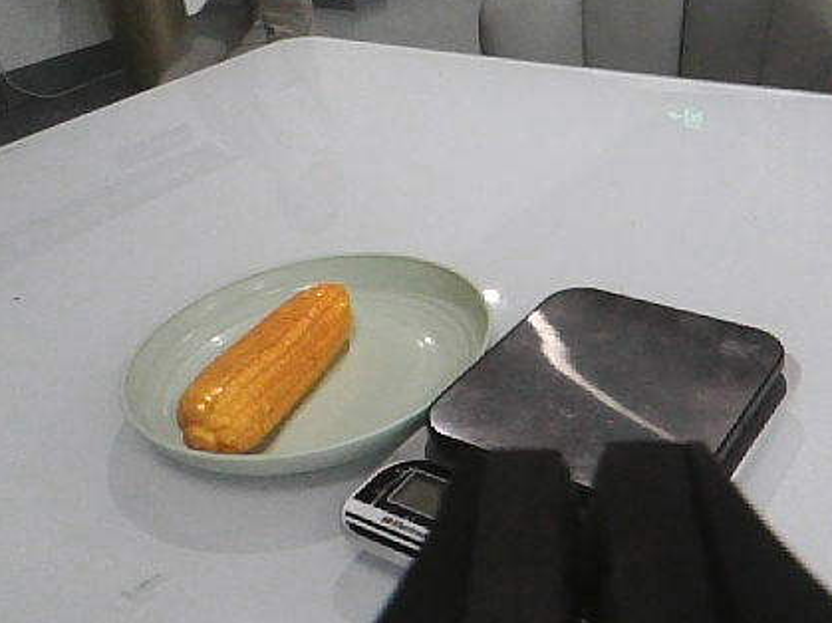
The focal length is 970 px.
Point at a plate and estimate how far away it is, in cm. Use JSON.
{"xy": [421, 320], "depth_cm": 58.5}
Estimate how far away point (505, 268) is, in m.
0.653
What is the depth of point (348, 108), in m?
0.965
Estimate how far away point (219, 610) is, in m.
0.413
